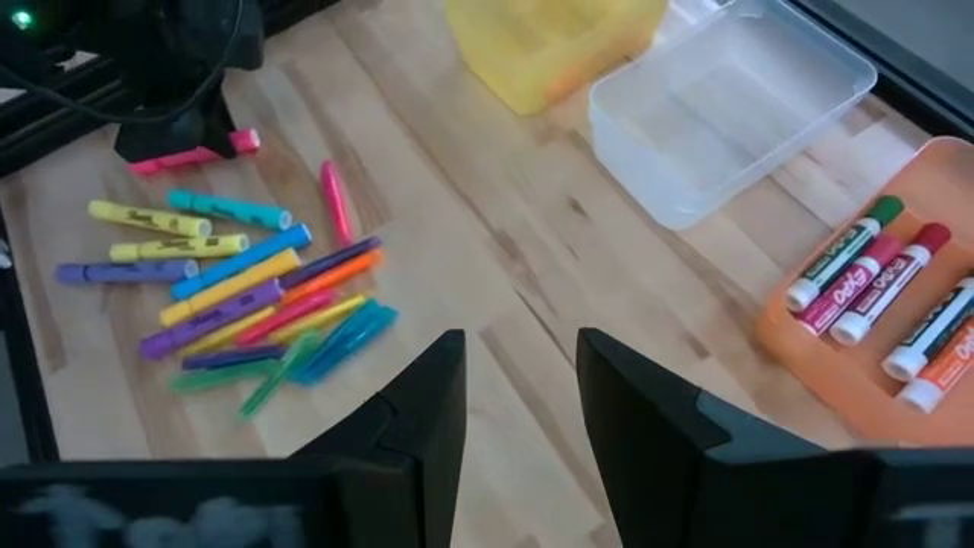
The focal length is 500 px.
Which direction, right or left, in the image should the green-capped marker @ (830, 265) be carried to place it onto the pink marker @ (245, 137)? left
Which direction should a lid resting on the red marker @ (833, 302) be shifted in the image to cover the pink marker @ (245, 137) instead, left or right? left
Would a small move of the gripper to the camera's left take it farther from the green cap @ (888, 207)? yes
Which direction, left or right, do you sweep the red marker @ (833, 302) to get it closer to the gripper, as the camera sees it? left
